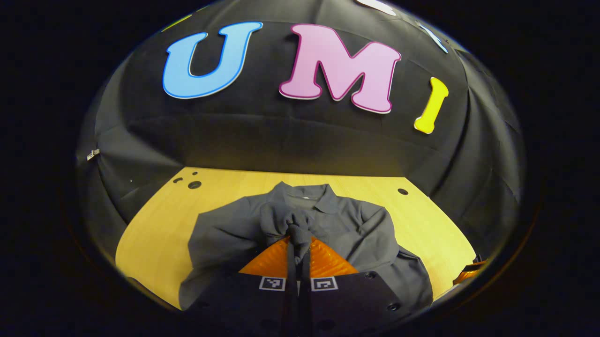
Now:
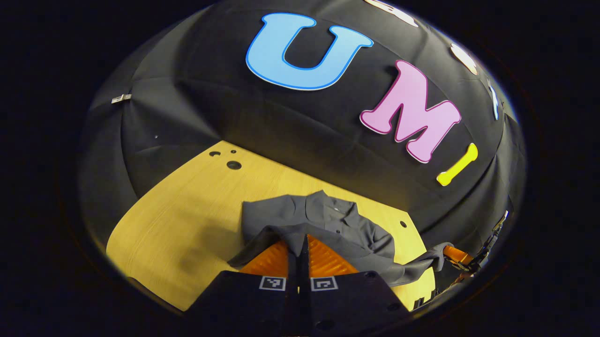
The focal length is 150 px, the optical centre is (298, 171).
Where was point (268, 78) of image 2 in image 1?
[184, 96]
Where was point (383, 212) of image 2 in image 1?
[372, 186]
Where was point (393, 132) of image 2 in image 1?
[326, 92]
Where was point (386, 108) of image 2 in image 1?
[303, 72]
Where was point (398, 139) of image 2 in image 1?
[337, 97]
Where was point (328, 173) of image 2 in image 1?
[287, 163]
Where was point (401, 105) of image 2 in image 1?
[318, 62]
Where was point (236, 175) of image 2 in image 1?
[196, 193]
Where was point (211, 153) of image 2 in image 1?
[174, 181]
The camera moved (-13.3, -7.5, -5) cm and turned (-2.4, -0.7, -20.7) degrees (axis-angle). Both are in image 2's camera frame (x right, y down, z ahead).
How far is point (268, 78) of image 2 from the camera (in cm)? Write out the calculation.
Same point in image 1: (184, 96)
Lens distortion: too large to triangulate
Depth by eye ≈ 33.6 cm
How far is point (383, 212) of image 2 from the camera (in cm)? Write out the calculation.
Same point in image 1: (372, 186)
Lens distortion: too large to triangulate
Depth by eye ≈ 60.0 cm
